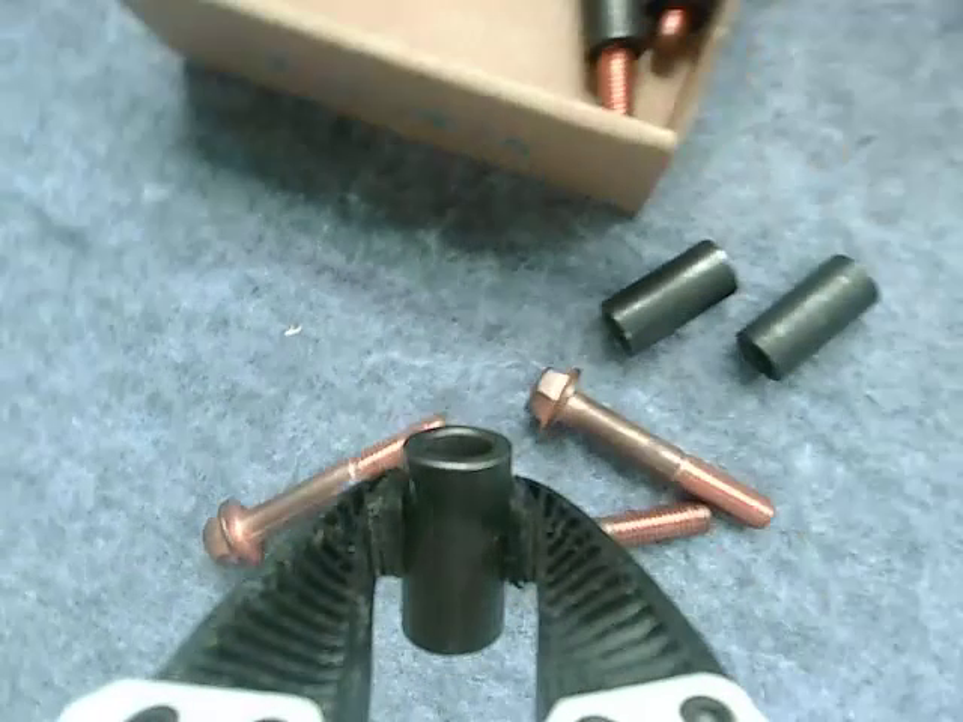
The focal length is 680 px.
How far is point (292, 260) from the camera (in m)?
0.208
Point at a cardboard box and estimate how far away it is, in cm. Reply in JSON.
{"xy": [483, 78], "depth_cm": 15.1}
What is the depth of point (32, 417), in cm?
21.3
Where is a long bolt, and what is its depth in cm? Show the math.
Location: (557, 402)
Edges: (534, 387), (765, 497)
Apparent size = √((765 - 534)² + (497 - 387)²) = 256 px
True size ≈ 7.2 cm
Distance = focal length · true size / apparent size = 680 · 7.2 / 256 = 19.1 cm
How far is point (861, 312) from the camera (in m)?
0.183
